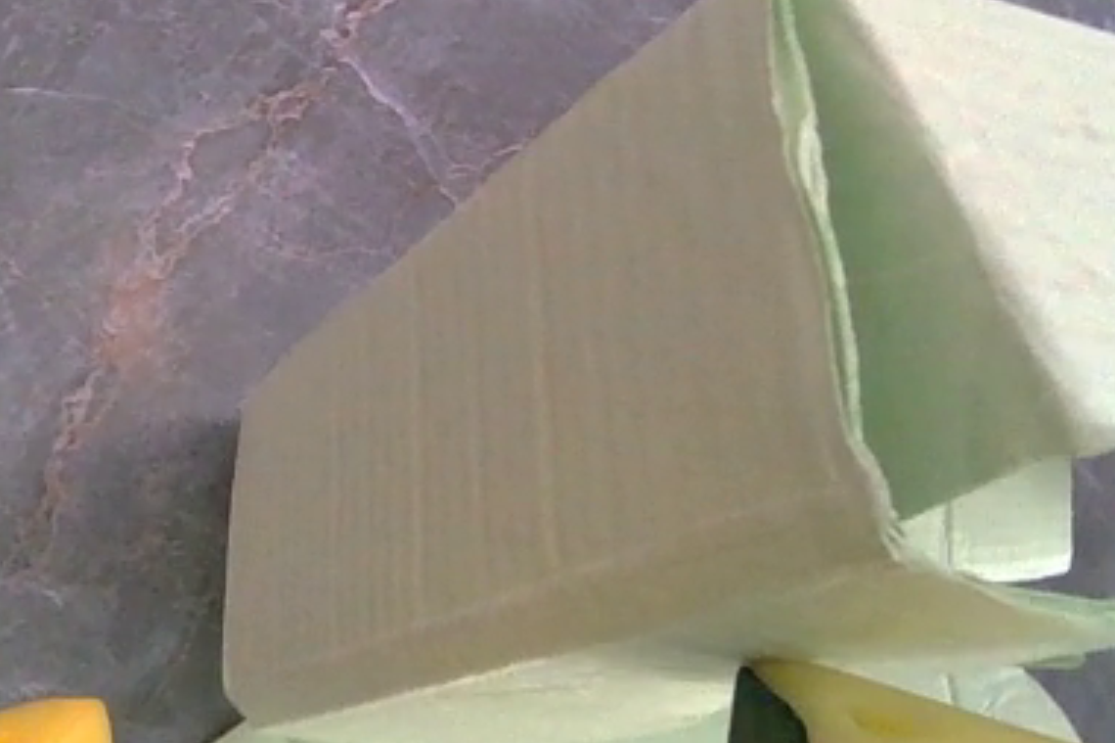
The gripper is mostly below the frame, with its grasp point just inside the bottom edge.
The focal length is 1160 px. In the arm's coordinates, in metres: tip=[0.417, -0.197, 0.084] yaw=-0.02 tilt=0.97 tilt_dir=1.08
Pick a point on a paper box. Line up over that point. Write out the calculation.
Paper box: at (567, 439)
Where the gripper would land: (136, 731)
Gap right in the image ≈ 0.005 m
Gap up in the image ≈ 0.021 m
Image right, in the arm's axes = (cos(yaw), sin(yaw)) = (cos(-0.02), sin(-0.02)) = (1.000, -0.020)
Image up, in the arm's axes = (-sin(yaw), cos(yaw)) = (0.020, 1.000)
Move = gap right × image right + gap up × image up = 0.005 × (1.000, -0.020) + 0.021 × (0.020, 1.000) = (0.005, 0.021) m
Target = tip + move = (0.417, -0.197) + (0.005, 0.021) = (0.422, -0.176) m
Length of the move = √(0.005² + 0.021²) = 0.022 m
Lined up before the move (within 0.02 m)? 0.022 ≥ 0.02, so no
